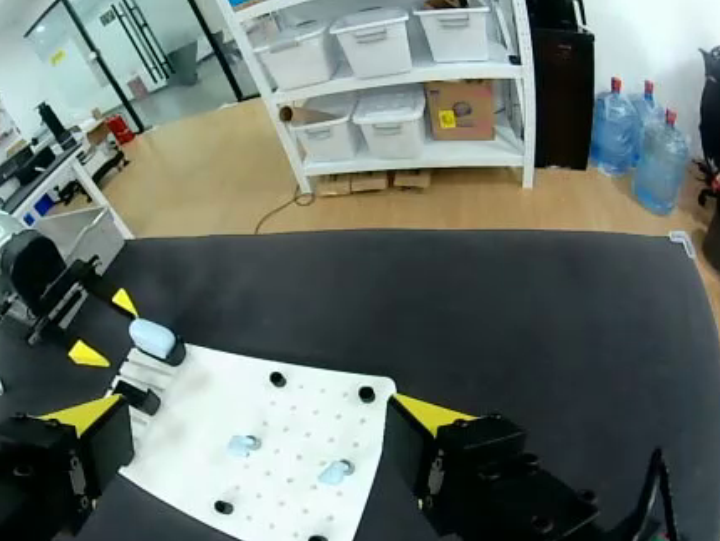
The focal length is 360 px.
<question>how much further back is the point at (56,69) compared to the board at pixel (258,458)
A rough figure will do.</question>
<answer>Looks like 2.5 m.</answer>
